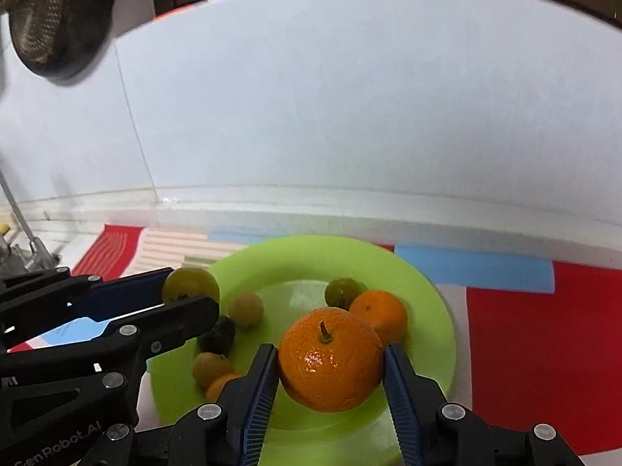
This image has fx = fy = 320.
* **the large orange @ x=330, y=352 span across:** 4cm
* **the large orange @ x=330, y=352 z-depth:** 10cm
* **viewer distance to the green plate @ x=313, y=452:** 16cm
